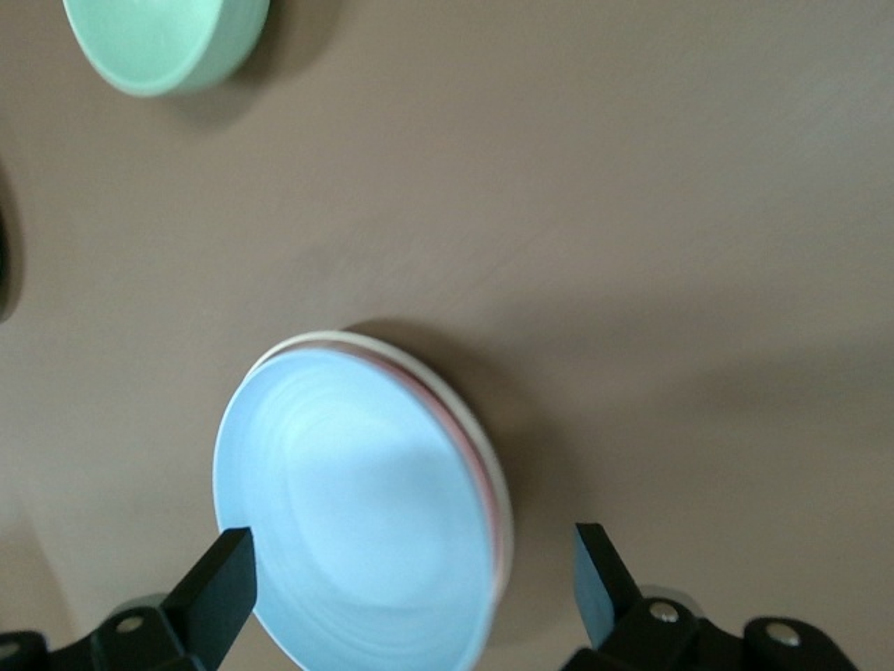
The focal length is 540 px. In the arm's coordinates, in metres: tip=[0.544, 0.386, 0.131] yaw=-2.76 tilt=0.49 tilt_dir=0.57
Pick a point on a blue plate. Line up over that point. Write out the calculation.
Blue plate: pixel (355, 510)
Where the gripper would land: (539, 412)
Gap right in the image ≈ -0.098 m
Gap up in the image ≈ -0.065 m
Image right, in the arm's axes = (cos(yaw), sin(yaw)) = (cos(-2.76), sin(-2.76)) = (-0.928, -0.372)
Image up, in the arm's axes = (-sin(yaw), cos(yaw)) = (0.372, -0.928)
Move = gap right · image right + gap up · image up = -0.098 · (-0.928, -0.372) + (-0.065) · (0.372, -0.928) = (0.067, 0.097) m
Goal = tip + move = (0.544, 0.386) + (0.067, 0.097) = (0.611, 0.483) m
Length of the move = √(0.067² + 0.097²) = 0.118 m
Lined up before moving (within 0.02 m)? 0.118 ≥ 0.02, so no
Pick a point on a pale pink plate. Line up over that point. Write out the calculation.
Pale pink plate: pixel (450, 420)
Where the gripper would land: (539, 412)
Gap right in the image ≈ -0.038 m
Gap up in the image ≈ -0.002 m
Image right, in the arm's axes = (cos(yaw), sin(yaw)) = (cos(-2.76), sin(-2.76)) = (-0.928, -0.372)
Image up, in the arm's axes = (-sin(yaw), cos(yaw)) = (0.372, -0.928)
Move = gap right · image right + gap up · image up = -0.038 · (-0.928, -0.372) + (-0.002) · (0.372, -0.928) = (0.035, 0.016) m
Goal = tip + move = (0.544, 0.386) + (0.035, 0.016) = (0.579, 0.402) m
Length of the move = √(0.035² + 0.016²) = 0.038 m
Lined up before moving (within 0.02 m)? 0.038 ≥ 0.02, so no
